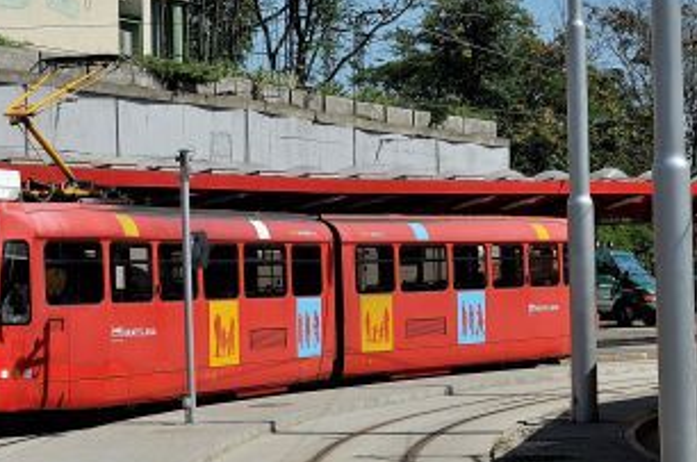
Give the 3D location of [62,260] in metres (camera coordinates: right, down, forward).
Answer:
(-3.69, 0.38, 23.35)

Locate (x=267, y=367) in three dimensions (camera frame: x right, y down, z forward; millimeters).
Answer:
(-1277, 2157, 28588)

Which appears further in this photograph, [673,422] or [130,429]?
[130,429]

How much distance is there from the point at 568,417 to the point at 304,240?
23.1ft

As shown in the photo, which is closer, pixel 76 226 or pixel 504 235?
pixel 76 226

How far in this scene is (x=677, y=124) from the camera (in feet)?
51.3

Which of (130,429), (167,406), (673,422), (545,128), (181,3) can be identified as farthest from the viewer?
(545,128)

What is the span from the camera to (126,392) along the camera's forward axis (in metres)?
24.8

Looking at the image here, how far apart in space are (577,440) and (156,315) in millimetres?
6948

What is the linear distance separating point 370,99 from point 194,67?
34.9 ft

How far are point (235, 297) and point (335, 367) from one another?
145 inches

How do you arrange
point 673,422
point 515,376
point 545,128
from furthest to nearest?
point 545,128 > point 515,376 > point 673,422

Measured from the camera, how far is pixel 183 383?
2627 cm

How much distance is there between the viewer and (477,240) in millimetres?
34173

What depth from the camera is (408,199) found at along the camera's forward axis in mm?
37403

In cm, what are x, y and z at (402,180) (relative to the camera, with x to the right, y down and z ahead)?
(105, -98, 3543)

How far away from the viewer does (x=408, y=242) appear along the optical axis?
106ft

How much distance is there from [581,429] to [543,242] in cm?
1383

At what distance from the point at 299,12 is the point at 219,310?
35831 millimetres

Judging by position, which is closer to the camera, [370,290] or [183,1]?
[370,290]

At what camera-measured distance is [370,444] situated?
72.1 ft

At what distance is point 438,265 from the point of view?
33119 millimetres

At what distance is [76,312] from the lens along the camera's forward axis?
2359 cm
